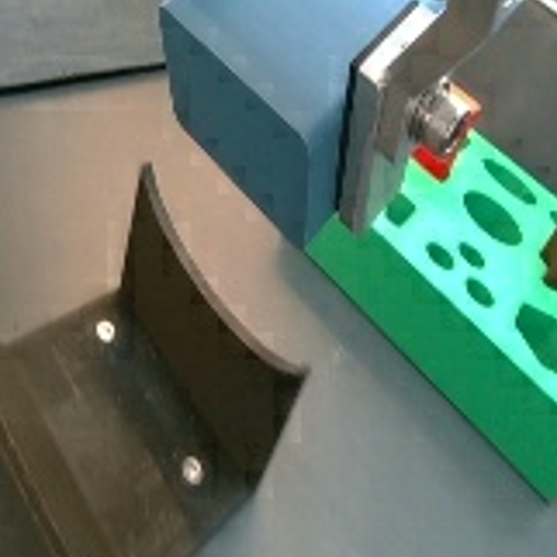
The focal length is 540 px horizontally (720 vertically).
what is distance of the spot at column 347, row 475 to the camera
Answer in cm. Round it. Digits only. 31
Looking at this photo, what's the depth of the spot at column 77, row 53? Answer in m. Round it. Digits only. 0.42
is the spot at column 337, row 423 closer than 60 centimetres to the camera Yes
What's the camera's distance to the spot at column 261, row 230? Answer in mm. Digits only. 409
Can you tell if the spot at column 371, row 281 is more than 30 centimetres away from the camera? Yes
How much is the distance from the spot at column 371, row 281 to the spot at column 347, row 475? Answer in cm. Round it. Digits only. 11
